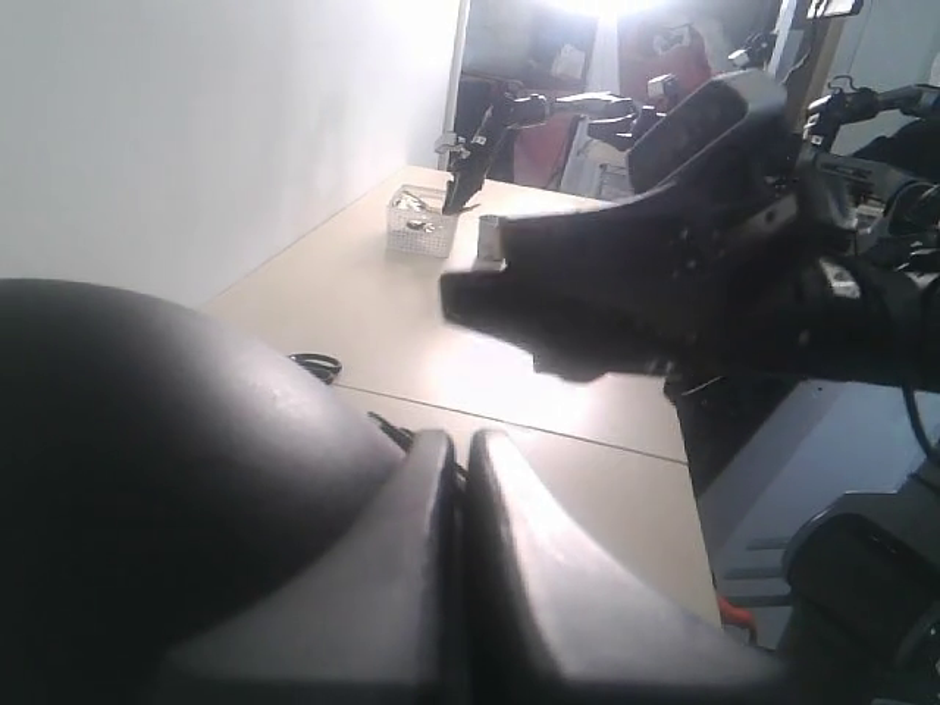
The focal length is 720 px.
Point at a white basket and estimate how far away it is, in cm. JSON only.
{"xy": [422, 231], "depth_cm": 123.2}
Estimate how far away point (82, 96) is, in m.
0.64
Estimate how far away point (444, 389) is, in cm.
83.7
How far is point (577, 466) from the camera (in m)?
0.73
